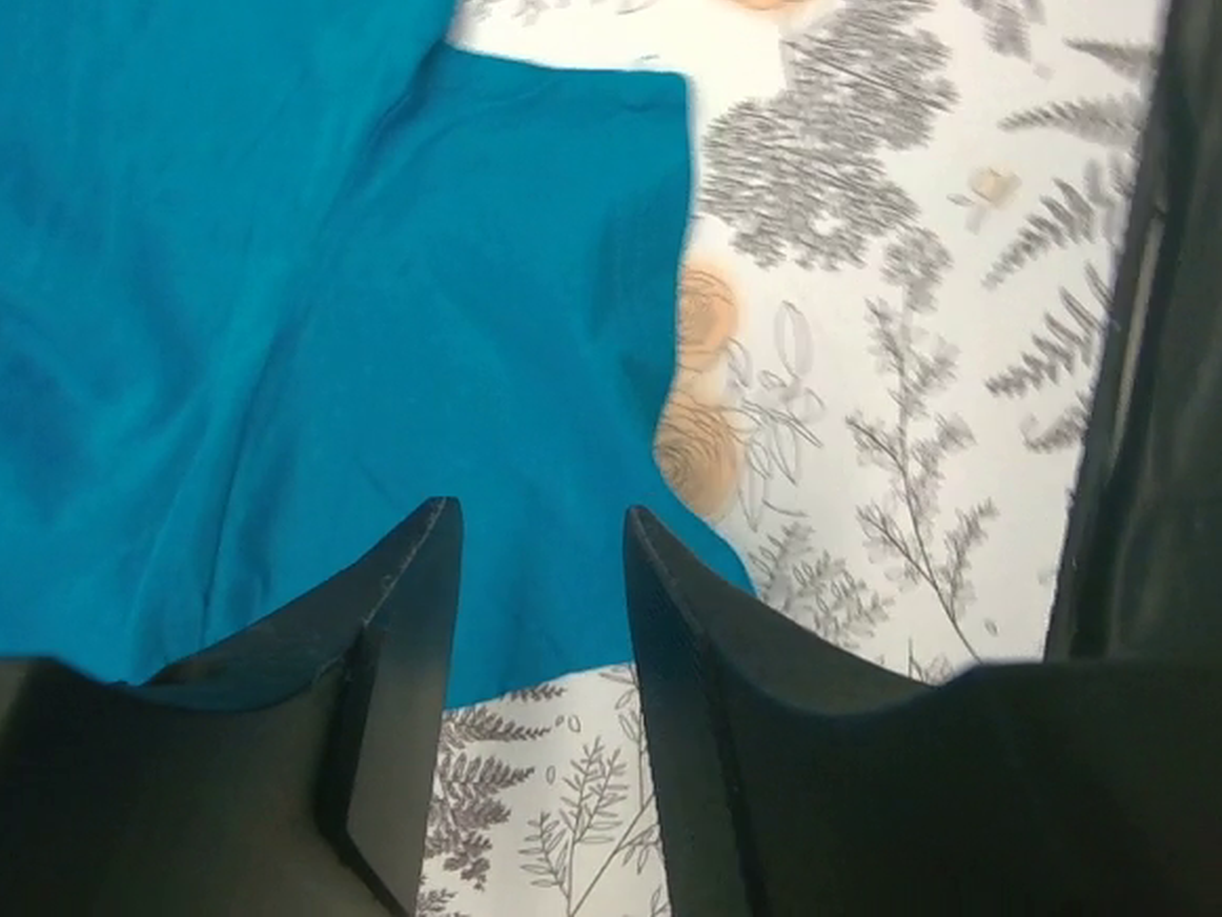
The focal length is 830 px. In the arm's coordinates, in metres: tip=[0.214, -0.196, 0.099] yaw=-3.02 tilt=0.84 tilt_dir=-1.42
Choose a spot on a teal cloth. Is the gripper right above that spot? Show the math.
Teal cloth: pixel (261, 270)
Spot straight below the gripper: (547, 472)
Gap right in the image ≈ -0.080 m
Gap up in the image ≈ 0.056 m
Image right, in the arm's axes = (cos(yaw), sin(yaw)) = (cos(-3.02), sin(-3.02)) = (-0.993, -0.121)
Image up, in the arm's axes = (-sin(yaw), cos(yaw)) = (0.121, -0.993)
Move = gap right · image right + gap up · image up = -0.080 · (-0.993, -0.121) + 0.056 · (0.121, -0.993) = (0.086, -0.046) m
New position = tip + move = (0.214, -0.196) + (0.086, -0.046) = (0.300, -0.242) m
Distance to move = √(0.086² + (-0.046)²) = 0.098 m
Lined up (within 0.02 m)? 0.098 ≥ 0.02, so no
